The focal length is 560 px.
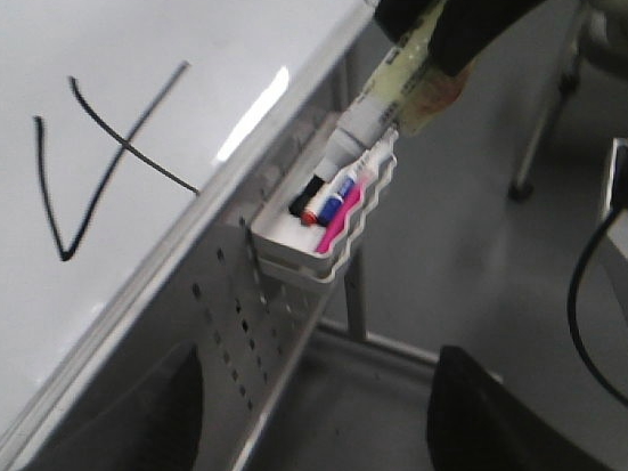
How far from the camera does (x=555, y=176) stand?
1568mm

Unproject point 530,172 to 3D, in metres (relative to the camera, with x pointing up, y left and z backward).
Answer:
(0.177, -0.610, -1.585)

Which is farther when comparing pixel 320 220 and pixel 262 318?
pixel 262 318

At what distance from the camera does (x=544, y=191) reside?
1.538 metres

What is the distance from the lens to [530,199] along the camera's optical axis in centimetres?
152.4

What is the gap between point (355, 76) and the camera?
2.080 ft

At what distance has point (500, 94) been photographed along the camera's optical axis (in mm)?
1812

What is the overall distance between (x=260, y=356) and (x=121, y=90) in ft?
1.315

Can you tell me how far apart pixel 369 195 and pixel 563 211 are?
3.516 ft

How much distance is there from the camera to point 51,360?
0.953 ft

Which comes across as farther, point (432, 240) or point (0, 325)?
point (432, 240)

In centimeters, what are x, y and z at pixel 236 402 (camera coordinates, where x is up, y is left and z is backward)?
(-18.8, 8.8, -64.3)

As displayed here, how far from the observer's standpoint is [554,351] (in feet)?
4.091

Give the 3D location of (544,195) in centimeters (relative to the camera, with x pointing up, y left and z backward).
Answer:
(10.8, -62.4, -152.6)

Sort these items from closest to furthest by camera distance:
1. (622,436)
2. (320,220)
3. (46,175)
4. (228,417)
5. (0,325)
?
(0,325), (46,175), (320,220), (228,417), (622,436)

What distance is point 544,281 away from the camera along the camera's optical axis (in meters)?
1.359

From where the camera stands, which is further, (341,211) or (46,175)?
(341,211)

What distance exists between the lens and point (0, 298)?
284 millimetres

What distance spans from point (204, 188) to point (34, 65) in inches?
4.68

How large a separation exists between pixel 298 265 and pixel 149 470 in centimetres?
47.0

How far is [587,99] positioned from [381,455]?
4.223ft

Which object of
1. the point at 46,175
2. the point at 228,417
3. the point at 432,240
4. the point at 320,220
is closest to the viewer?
the point at 46,175

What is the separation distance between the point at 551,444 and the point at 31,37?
0.347 meters
